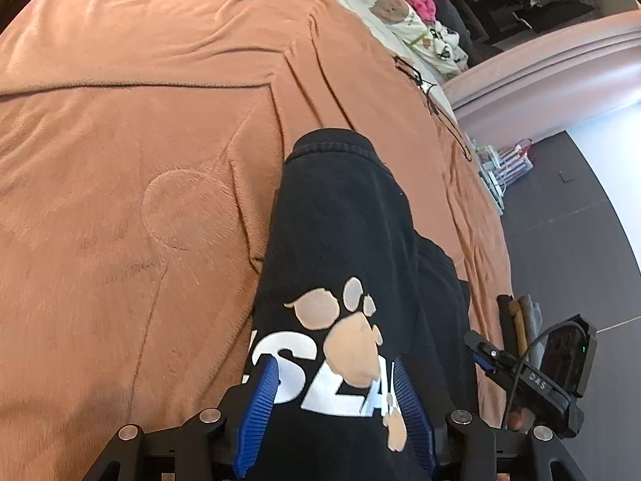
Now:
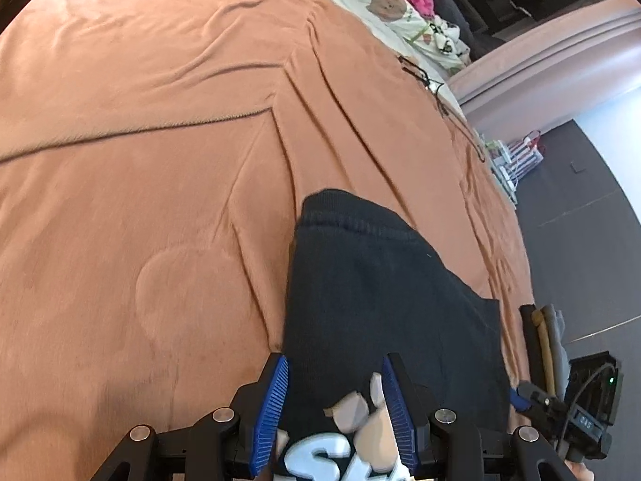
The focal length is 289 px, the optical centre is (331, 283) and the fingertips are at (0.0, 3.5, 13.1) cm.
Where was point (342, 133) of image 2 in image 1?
[332, 113]
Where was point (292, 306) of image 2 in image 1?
[274, 230]
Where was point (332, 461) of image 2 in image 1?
[297, 366]
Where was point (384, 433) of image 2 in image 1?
[358, 341]
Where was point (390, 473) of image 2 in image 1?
[366, 395]
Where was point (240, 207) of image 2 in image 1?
[237, 151]
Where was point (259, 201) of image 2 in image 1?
[252, 150]
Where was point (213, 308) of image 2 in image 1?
[205, 219]
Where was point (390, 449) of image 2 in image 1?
[364, 361]
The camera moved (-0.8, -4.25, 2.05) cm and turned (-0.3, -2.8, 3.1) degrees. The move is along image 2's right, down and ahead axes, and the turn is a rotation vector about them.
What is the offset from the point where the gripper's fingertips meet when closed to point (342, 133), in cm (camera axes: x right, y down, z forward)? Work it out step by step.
In image 1: (332, 113)
Lens distortion: too large to triangulate
Estimated depth ≈ 26.0 cm
Right of the camera ≈ 1.2 cm
Down from the camera ≈ -15.0 cm
From the fingertips = (right, down, depth) − fingertips = (1.2, -15.0, 26.0) − (0.0, 3.5, 13.1) = (1.2, -18.5, 12.9) cm
Between the fingers? no
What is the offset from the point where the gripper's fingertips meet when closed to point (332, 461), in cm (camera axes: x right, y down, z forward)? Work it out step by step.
In image 1: (297, 366)
Lens distortion: too large to triangulate
Estimated depth ≈ 11.1 cm
Right of the camera ≈ 0.1 cm
Down from the camera ≈ 7.9 cm
From the fingertips = (right, down, depth) − fingertips = (0.1, 7.9, 11.1) − (0.0, 3.5, 13.1) = (0.1, 4.4, -2.0) cm
Between the fingers? no
